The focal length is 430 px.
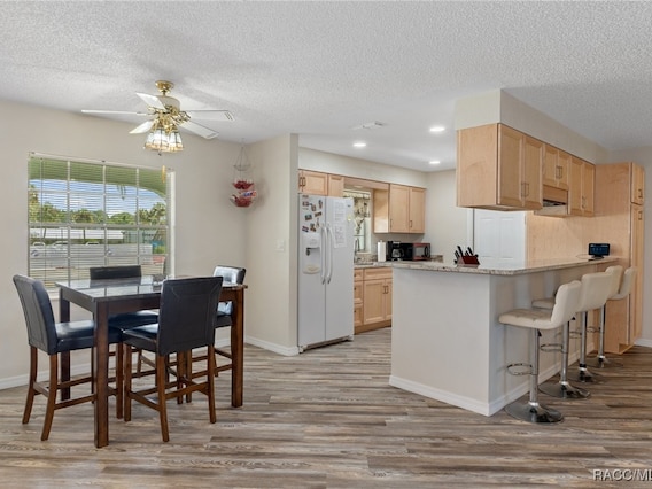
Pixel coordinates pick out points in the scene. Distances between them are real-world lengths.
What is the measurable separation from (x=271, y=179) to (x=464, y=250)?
3.49 meters

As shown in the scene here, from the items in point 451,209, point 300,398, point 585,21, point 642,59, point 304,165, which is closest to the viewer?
point 585,21

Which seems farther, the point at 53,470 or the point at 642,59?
the point at 642,59

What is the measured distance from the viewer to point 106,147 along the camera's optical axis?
3958 mm

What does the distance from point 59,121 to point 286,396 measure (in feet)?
10.0

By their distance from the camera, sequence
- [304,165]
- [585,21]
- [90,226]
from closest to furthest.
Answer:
[585,21]
[90,226]
[304,165]

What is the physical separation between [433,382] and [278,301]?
6.26 ft

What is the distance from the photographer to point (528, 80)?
305 cm

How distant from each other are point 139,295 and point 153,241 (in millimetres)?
1934

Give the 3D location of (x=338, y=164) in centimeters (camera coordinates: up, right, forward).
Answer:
(105, 16, 570)

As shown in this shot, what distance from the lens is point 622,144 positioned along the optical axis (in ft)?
17.0

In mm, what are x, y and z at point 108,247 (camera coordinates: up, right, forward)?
(-29, -2106, 4093)

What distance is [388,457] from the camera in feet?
8.04

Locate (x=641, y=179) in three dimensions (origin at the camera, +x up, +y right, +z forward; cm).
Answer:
(75, 363, 509)

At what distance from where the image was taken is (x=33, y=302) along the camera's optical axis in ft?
8.27

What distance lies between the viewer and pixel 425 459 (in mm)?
2429

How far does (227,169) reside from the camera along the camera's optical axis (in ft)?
16.0

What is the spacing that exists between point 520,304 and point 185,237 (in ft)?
10.7

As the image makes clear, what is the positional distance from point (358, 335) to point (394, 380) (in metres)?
1.89

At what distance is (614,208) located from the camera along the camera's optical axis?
4929 mm

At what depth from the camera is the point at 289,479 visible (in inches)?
87.0

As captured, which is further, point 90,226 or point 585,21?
point 90,226

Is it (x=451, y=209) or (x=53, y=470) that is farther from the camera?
(x=451, y=209)
